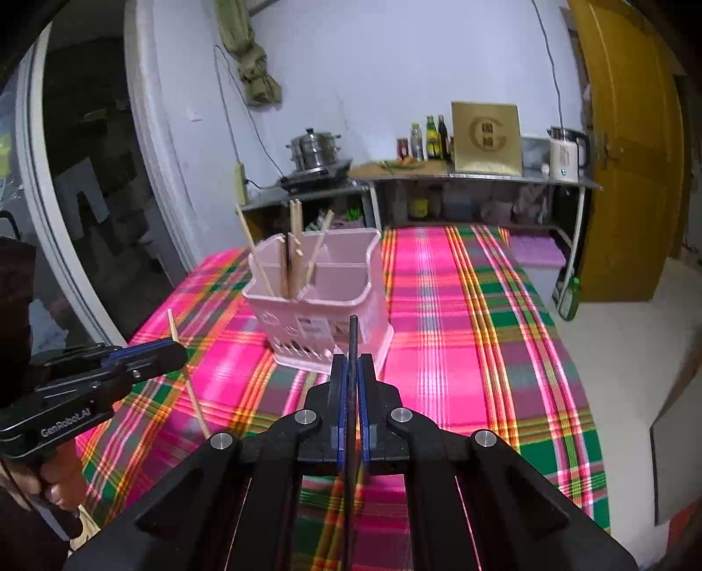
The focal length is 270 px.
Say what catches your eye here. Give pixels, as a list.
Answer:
- dark chopstick (352, 347)

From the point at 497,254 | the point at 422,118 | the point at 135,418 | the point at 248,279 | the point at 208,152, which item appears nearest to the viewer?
the point at 135,418

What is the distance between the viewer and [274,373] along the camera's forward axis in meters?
0.325

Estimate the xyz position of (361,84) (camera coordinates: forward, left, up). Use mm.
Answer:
(1173, -71, 1170)

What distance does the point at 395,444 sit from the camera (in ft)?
0.229

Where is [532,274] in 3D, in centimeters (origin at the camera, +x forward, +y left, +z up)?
(108.7, -88.6, 9.7)

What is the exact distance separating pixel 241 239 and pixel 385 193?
32.02 inches

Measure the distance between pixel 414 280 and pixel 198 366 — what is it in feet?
1.205

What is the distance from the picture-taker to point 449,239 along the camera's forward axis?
21.07 inches

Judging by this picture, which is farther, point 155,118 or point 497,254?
point 155,118

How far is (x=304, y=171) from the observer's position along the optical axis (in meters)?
1.225

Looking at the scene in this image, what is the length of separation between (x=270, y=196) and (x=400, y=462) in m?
1.449

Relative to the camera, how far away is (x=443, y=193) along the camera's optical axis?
131.6 cm

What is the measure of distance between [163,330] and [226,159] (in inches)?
43.06

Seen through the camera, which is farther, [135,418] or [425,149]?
[425,149]

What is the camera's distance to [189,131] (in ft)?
3.056

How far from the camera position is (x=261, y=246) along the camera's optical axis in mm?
313

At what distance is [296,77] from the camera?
3.964ft
